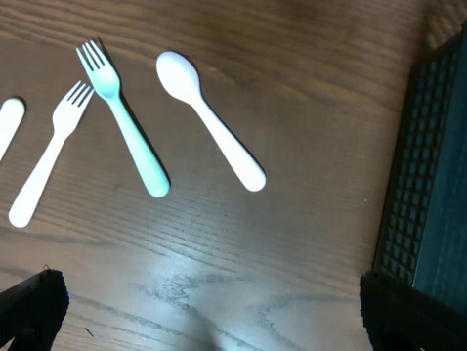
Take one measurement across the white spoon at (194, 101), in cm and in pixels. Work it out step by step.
True size ~ 16.0 cm
Endpoints: (162, 53), (255, 191)
Size in the image = sqrt((255 - 162)**2 + (191 - 53)**2) = 166 px
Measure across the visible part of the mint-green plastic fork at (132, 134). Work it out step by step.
True size ~ 16.7 cm
Endpoints: (86, 42), (163, 196)
Size in the image = sqrt((163 - 86)**2 + (196 - 42)**2) = 172 px
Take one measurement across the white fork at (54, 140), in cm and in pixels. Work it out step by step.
True size ~ 16.1 cm
Endpoints: (13, 224), (83, 83)
Size in the image = sqrt((83 - 13)**2 + (224 - 83)**2) = 157 px
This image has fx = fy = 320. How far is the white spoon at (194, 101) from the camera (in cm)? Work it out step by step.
Distance from the camera = focal length * true size / size in the image = 320 * 16.0 / 166 = 30.8 cm
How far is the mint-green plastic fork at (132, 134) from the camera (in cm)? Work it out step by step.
Distance from the camera = focal length * true size / size in the image = 320 * 16.7 / 172 = 31.1 cm
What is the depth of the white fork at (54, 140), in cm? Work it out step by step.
Distance from the camera = focal length * true size / size in the image = 320 * 16.1 / 157 = 32.8 cm
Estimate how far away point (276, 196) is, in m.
0.311
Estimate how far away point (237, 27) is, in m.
0.301
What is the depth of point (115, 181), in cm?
31.7
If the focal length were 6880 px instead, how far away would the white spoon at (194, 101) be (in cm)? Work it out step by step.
Distance from the camera = focal length * true size / size in the image = 6880 * 16.0 / 166 = 663.1 cm
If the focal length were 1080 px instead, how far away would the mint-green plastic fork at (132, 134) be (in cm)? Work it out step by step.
Distance from the camera = focal length * true size / size in the image = 1080 * 16.7 / 172 = 104.9 cm
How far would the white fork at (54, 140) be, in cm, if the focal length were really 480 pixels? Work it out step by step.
Distance from the camera = focal length * true size / size in the image = 480 * 16.1 / 157 = 49.2 cm
